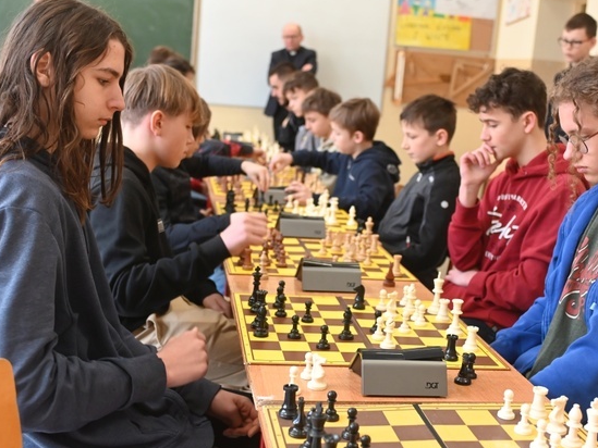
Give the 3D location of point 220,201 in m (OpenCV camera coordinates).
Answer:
(-0.46, -0.13, 4.66)

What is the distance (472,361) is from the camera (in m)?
1.94

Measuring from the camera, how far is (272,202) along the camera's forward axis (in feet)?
14.4

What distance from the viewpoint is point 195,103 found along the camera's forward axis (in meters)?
3.03

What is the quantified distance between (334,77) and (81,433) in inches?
348

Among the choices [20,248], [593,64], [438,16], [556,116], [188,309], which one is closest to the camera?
[20,248]

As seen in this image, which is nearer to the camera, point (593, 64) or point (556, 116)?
point (593, 64)

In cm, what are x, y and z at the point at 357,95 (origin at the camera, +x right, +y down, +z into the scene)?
(77, -168, 1019)

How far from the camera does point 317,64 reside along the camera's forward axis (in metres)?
10.1

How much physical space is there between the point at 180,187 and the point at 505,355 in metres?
2.35

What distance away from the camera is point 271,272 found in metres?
2.94

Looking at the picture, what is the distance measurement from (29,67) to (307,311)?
106cm

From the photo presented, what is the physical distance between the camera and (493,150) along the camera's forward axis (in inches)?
132

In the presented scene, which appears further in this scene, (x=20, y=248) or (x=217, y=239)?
(x=217, y=239)

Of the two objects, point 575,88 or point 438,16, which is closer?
point 575,88

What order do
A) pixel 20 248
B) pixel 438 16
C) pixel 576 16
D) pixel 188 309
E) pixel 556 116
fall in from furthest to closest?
pixel 438 16
pixel 576 16
pixel 188 309
pixel 556 116
pixel 20 248

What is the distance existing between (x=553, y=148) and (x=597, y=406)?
1.49 m

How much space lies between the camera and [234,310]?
2.47 meters

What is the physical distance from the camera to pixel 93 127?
73.0 inches

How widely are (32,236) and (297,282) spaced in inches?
53.8

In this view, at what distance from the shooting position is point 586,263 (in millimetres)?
2273

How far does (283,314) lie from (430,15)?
330 inches

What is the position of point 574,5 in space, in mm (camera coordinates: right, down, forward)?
(3139, -2490, 8776)
